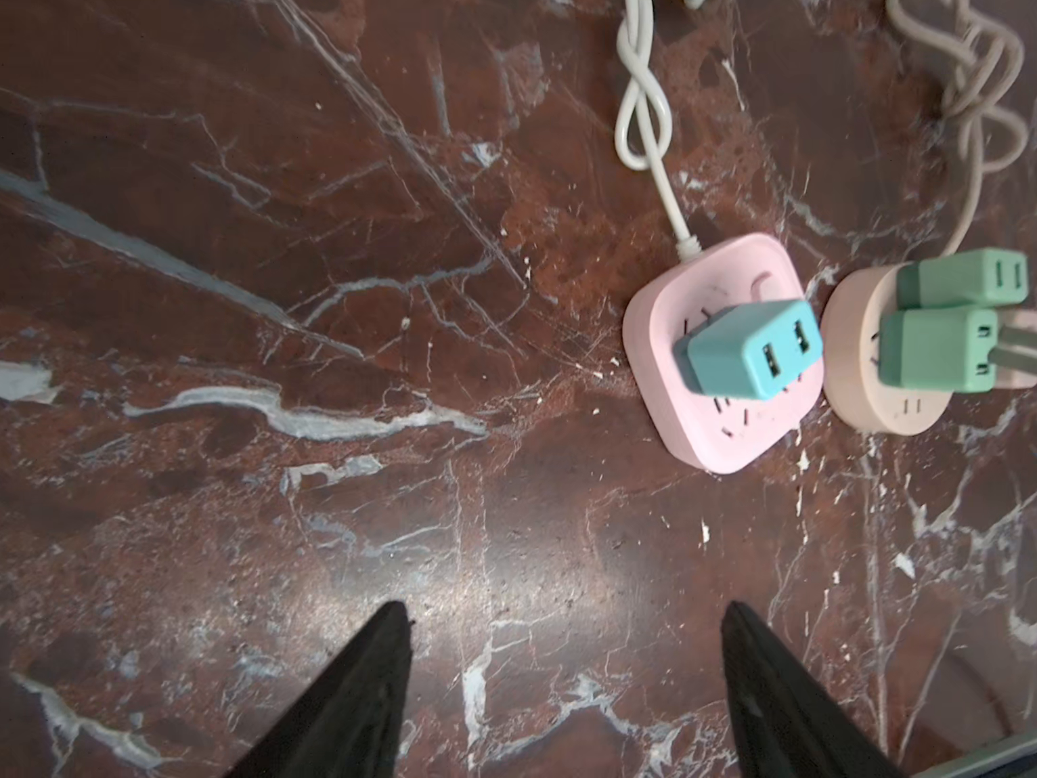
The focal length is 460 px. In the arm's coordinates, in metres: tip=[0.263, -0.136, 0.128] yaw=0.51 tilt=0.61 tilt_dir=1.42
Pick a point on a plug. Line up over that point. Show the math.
Plug: pixel (981, 277)
Where the gripper would land: (457, 492)
Offset right in the image ≈ 0.253 m
Offset up in the image ≈ 0.096 m
Image right, in the arm's axes = (cos(yaw), sin(yaw)) = (cos(0.51), sin(0.51)) = (0.873, 0.488)
Image up, in the arm's axes = (-sin(yaw), cos(yaw)) = (-0.488, 0.873)
Move = offset right * image right + offset up * image up = 0.253 * (0.873, 0.488) + 0.096 * (-0.488, 0.873) = (0.174, 0.207) m
New position = tip + move = (0.263, -0.136) + (0.174, 0.207) = (0.437, 0.071) m
Distance to move = sqrt(0.174^2 + 0.207^2) = 0.270 m
Lined up before moving (within 0.02 m)? 0.270 >= 0.02, so no
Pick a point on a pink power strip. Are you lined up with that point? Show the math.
Pink power strip: pixel (719, 432)
Where the gripper would land: (457, 492)
Offset right in the image ≈ 0.121 m
Offset up in the image ≈ 0.023 m
Image right, in the arm's axes = (cos(yaw), sin(yaw)) = (cos(0.51), sin(0.51)) = (0.873, 0.488)
Image up, in the arm's axes = (-sin(yaw), cos(yaw)) = (-0.488, 0.873)
Move = offset right * image right + offset up * image up = 0.121 * (0.873, 0.488) + 0.023 * (-0.488, 0.873) = (0.094, 0.079) m
New position = tip + move = (0.263, -0.136) + (0.094, 0.079) = (0.357, -0.057) m
Distance to move = sqrt(0.094^2 + 0.079^2) = 0.123 m
Lined up (within 0.02 m)? 0.123 >= 0.02, so no
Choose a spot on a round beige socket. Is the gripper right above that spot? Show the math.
Round beige socket: pixel (877, 407)
Where the gripper would land: (457, 492)
Offset right in the image ≈ 0.242 m
Offset up in the image ≈ 0.031 m
Image right, in the arm's axes = (cos(yaw), sin(yaw)) = (cos(0.51), sin(0.51)) = (0.873, 0.488)
Image up, in the arm's axes = (-sin(yaw), cos(yaw)) = (-0.488, 0.873)
Move = offset right * image right + offset up * image up = 0.242 * (0.873, 0.488) + 0.031 * (-0.488, 0.873) = (0.196, 0.145) m
New position = tip + move = (0.263, -0.136) + (0.196, 0.145) = (0.459, 0.009) m
Distance to move = sqrt(0.196^2 + 0.145^2) = 0.244 m
Lined up (within 0.02 m)? 0.244 >= 0.02, so no
